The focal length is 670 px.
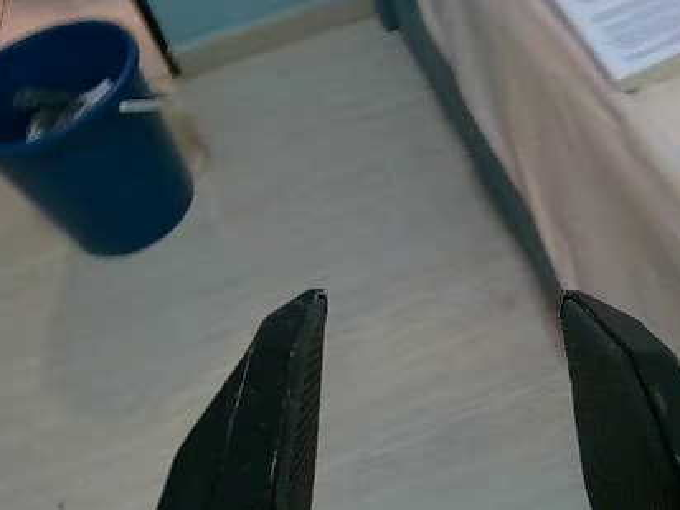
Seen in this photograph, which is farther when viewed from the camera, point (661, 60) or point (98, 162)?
point (98, 162)

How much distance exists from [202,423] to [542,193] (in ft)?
1.840

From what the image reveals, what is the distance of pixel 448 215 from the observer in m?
0.979

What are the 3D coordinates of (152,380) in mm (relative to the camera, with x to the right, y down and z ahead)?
(-256, 172, 948)

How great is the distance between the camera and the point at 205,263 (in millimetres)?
1061

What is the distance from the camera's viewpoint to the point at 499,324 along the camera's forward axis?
856 mm

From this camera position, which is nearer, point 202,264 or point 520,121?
point 520,121

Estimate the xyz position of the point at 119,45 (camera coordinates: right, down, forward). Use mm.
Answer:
(-333, -318, 1030)

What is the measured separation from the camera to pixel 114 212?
40.90 inches

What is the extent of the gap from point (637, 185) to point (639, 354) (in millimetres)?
411

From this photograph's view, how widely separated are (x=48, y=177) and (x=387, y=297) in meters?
0.497

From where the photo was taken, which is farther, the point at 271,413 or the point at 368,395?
the point at 368,395

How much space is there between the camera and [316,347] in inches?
3.75

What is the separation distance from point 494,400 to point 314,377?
0.752 metres

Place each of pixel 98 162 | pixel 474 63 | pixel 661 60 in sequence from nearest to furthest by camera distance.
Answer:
pixel 661 60, pixel 474 63, pixel 98 162

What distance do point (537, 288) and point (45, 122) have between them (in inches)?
31.43

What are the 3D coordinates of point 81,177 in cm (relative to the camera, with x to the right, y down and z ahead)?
(-36.2, -10.9, 96.5)

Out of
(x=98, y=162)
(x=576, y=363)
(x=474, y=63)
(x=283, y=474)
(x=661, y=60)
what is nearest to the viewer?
(x=283, y=474)

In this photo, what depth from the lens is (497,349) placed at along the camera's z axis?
0.838 m

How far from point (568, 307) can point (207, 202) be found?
1.077m

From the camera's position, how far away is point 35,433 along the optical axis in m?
0.948

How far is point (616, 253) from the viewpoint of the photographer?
499mm

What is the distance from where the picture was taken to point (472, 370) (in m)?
0.831
